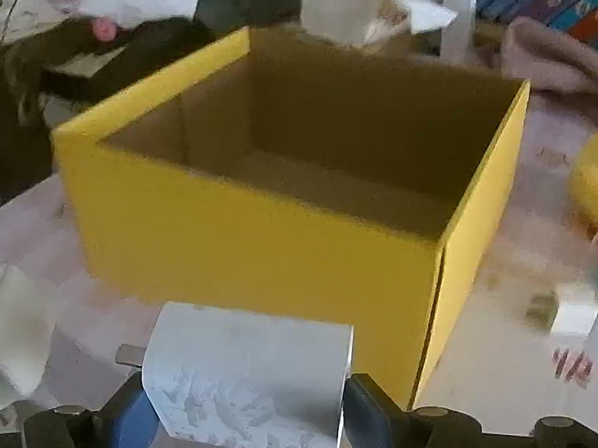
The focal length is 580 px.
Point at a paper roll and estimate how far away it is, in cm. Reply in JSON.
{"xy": [244, 381], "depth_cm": 12.4}
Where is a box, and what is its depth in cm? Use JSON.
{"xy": [274, 173], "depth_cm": 49.9}
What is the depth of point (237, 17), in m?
0.77
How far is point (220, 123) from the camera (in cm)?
47.7
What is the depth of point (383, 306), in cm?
25.9
